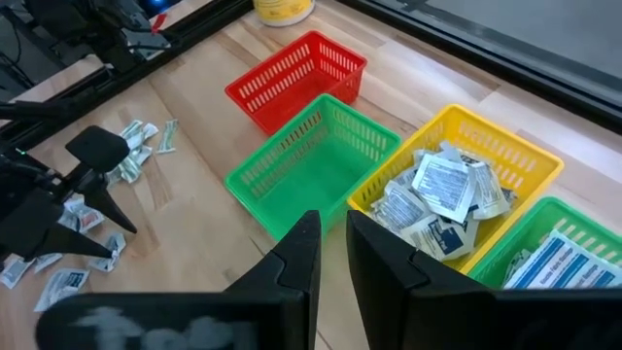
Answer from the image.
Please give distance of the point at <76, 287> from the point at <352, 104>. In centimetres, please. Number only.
40.0
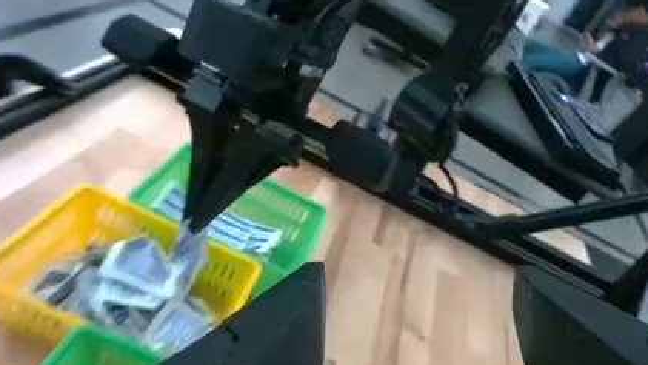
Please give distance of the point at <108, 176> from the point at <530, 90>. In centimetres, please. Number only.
83.7
